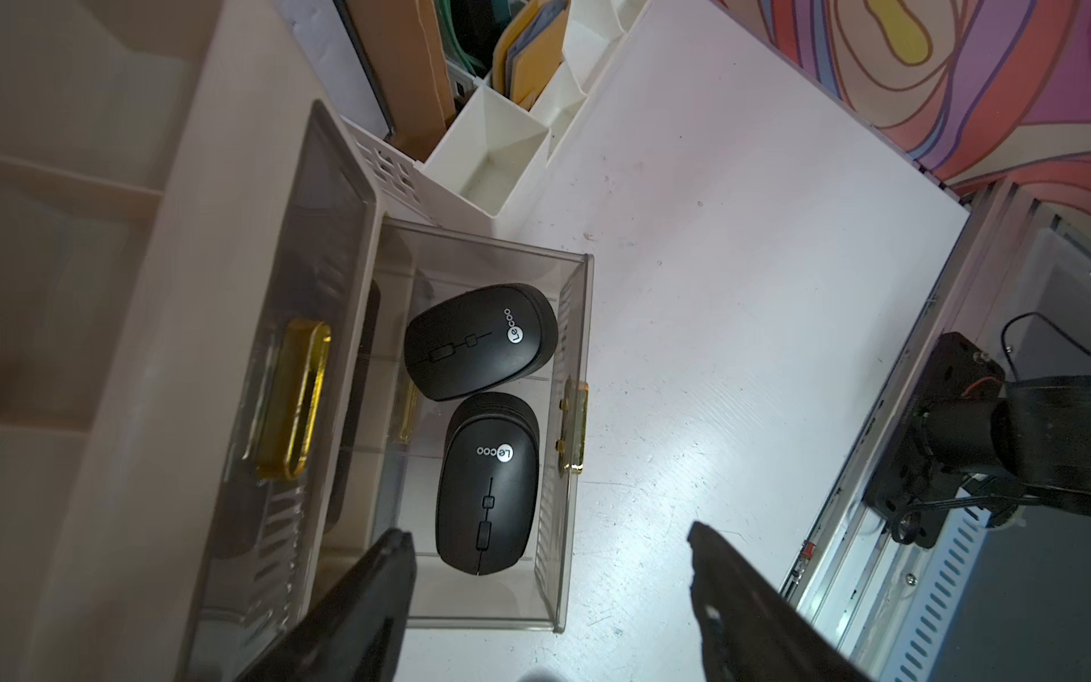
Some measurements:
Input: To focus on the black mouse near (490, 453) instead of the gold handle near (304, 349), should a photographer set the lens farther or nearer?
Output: Farther.
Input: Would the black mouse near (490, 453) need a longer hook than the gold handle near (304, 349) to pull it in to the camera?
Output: Yes.
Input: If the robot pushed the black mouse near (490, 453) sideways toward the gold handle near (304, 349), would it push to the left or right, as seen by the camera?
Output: Left.
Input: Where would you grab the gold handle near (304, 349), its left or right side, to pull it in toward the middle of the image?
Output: Right.
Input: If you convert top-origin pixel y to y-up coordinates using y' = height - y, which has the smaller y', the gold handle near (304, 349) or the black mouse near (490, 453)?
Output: The black mouse.
